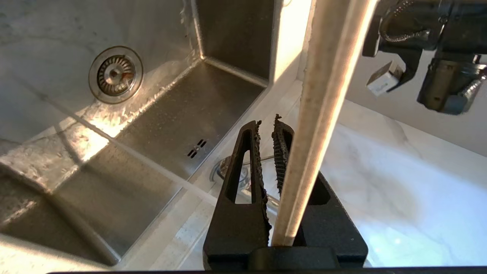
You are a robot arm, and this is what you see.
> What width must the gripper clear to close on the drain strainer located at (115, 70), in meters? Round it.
About 0.11m.
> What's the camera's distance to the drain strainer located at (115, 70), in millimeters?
It's roughly 471mm from the lens.
